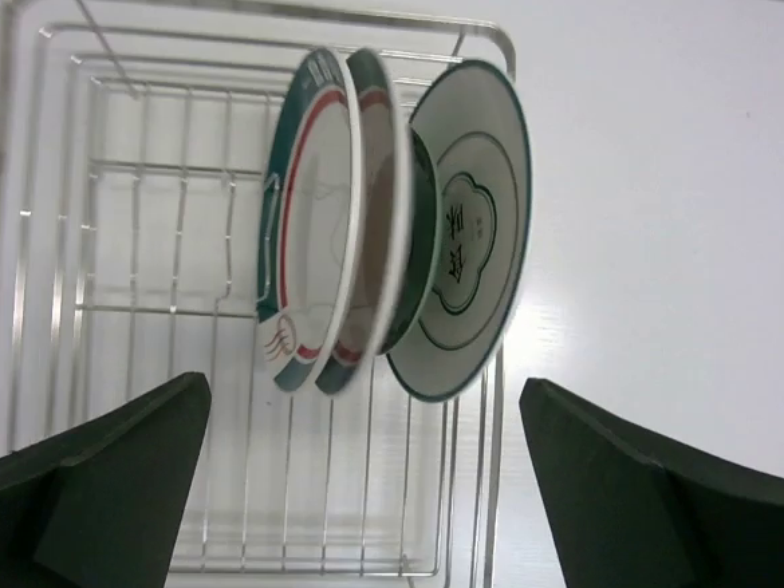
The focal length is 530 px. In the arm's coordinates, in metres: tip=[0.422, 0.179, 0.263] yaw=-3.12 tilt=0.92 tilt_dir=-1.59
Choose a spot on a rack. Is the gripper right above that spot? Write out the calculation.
Rack: pixel (347, 509)
Spot straight below the gripper: (349, 369)
Error right in the image ≈ 0.002 m
Error up in the image ≈ -0.120 m
Image right, in the arm's axes = (cos(yaw), sin(yaw)) = (cos(-3.12), sin(-3.12)) = (-1.000, -0.022)
Image up, in the arm's axes = (-sin(yaw), cos(yaw)) = (0.022, -1.000)
Move = error right × image right + error up × image up = 0.002 × (-1.000, -0.022) + (-0.120) × (0.022, -1.000) = (-0.005, 0.120) m
Target = tip + move = (0.422, 0.179) + (-0.005, 0.120) = (0.417, 0.299) m
Distance to move = √((-0.005)² + 0.120²) = 0.120 m
Lined up (within 0.02 m)? 0.120 ≥ 0.02, so no
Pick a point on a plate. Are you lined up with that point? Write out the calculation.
Plate: pixel (469, 117)
Spot straight below the gripper: (349, 369)
Error right in the image ≈ 0.070 m
Error up in the image ≈ 0.142 m
Image right, in the arm's axes = (cos(yaw), sin(yaw)) = (cos(-3.12), sin(-3.12)) = (-1.000, -0.022)
Image up, in the arm's axes = (-sin(yaw), cos(yaw)) = (0.022, -1.000)
Move = error right × image right + error up × image up = 0.070 × (-1.000, -0.022) + 0.142 × (0.022, -1.000) = (-0.067, -0.144) m
Target = tip + move = (0.422, 0.179) + (-0.067, -0.144) = (0.355, 0.035) m
Distance to move = √((-0.067)² + (-0.144)²) = 0.159 m
Lined up (within 0.02 m)? 0.159 ≥ 0.02, so no
